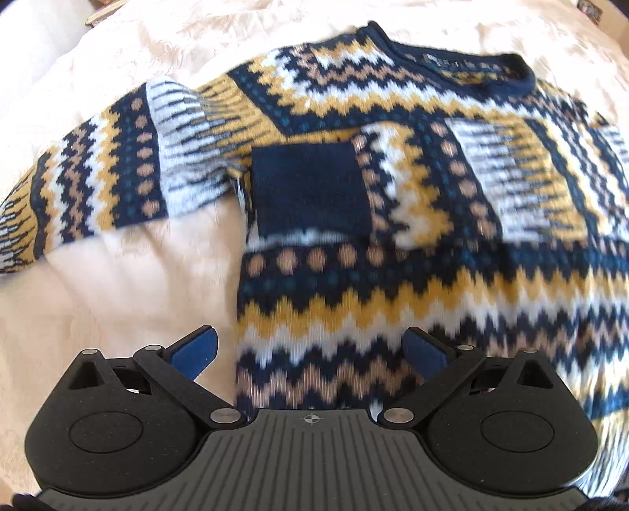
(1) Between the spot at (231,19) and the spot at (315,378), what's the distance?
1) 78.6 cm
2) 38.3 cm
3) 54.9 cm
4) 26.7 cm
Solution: 2
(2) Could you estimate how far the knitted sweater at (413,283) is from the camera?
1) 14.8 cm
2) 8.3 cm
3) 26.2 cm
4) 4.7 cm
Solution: 1
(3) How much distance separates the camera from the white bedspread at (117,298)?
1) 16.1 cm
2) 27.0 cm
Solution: 1
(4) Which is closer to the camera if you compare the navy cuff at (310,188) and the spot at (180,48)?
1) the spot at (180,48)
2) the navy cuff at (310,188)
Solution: 2
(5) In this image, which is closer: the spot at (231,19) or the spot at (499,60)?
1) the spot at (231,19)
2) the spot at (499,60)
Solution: 2
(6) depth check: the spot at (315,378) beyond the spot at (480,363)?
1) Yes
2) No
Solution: 1
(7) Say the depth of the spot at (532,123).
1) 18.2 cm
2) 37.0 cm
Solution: 1
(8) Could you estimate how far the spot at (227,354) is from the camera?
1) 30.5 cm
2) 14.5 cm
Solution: 2
